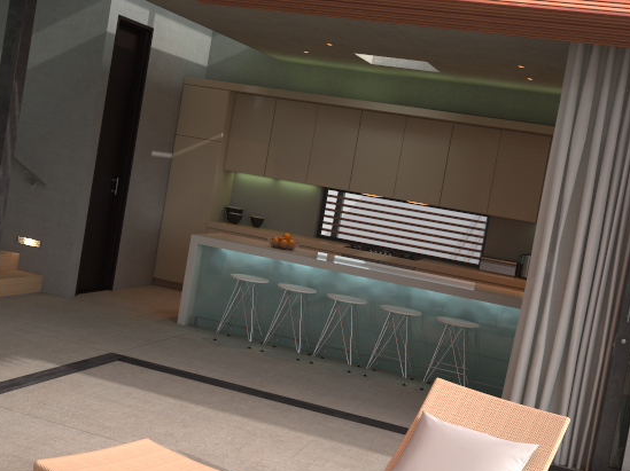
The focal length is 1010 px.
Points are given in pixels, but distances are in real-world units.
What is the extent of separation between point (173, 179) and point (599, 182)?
6236mm

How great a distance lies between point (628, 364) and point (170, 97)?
664 cm

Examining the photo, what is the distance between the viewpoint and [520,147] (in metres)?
11.2

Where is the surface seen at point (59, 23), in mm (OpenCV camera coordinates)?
(-2651, -2206, 10281)

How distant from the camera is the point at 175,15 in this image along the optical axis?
11544 mm

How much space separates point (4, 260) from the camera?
10.2 metres

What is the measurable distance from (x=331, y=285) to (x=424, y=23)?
3740 millimetres

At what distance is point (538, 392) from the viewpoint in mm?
7331

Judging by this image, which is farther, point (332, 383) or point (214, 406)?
point (332, 383)

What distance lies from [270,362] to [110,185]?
10.9 feet

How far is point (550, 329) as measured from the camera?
7312mm

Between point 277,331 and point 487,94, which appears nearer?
point 277,331

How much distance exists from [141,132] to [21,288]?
2346 mm

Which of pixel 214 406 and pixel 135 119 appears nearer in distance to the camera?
pixel 214 406

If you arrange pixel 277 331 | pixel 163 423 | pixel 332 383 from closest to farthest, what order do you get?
pixel 163 423, pixel 332 383, pixel 277 331

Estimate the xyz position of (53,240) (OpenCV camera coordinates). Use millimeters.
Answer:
(-2716, 50, 10344)

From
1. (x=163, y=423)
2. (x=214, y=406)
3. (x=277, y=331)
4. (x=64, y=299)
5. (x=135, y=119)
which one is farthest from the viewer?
(x=135, y=119)

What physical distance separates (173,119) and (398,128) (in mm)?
2669

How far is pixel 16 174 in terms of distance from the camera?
34.3 ft

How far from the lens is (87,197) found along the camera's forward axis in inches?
408

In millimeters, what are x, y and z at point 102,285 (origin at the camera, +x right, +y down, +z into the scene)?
(-2387, 570, 11267)

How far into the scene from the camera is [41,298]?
1000 cm

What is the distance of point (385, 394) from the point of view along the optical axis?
8.45 metres
